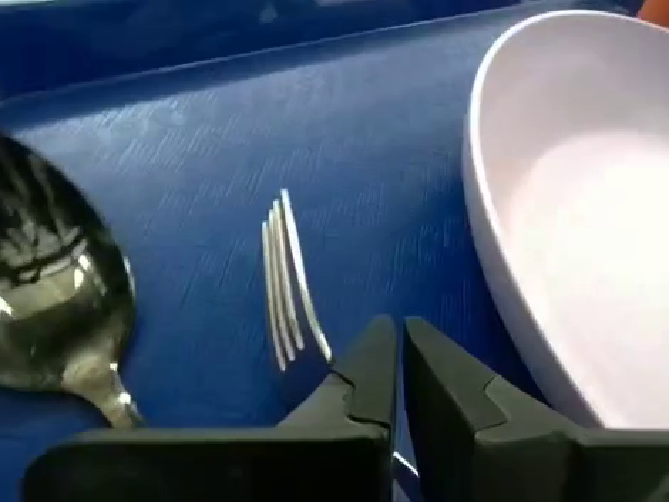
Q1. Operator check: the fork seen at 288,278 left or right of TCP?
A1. left

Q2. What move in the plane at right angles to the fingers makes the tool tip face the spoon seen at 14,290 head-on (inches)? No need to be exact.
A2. 3 inches left, 1 inch up

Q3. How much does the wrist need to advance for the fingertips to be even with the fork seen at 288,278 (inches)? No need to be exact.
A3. 1 inch

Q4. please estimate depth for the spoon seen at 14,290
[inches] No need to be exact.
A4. 4 inches

